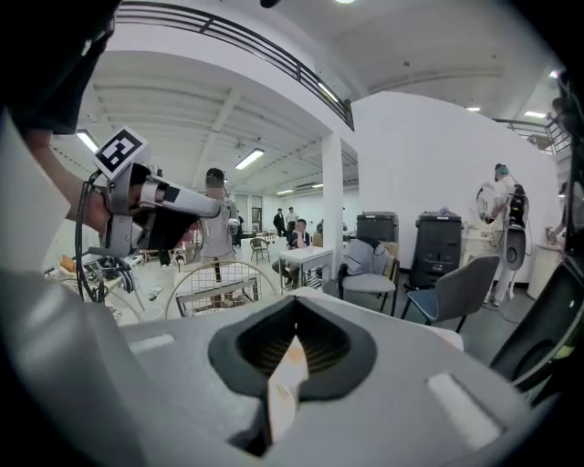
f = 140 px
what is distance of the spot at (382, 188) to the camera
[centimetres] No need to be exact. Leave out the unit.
215

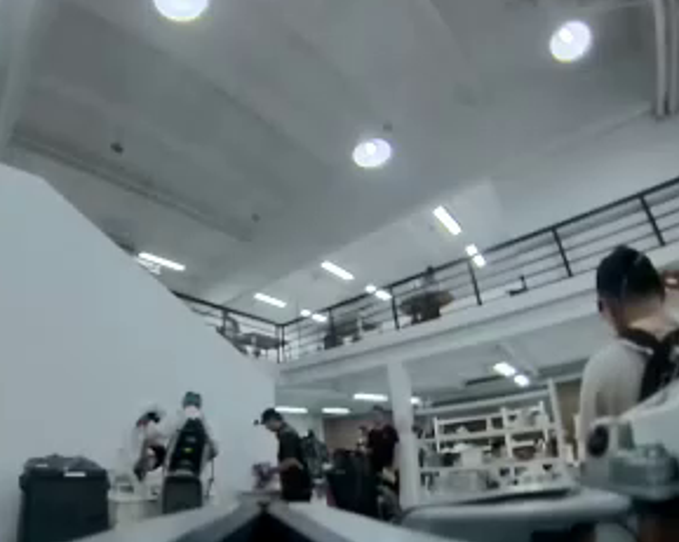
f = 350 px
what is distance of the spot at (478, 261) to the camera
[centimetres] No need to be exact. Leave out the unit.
592

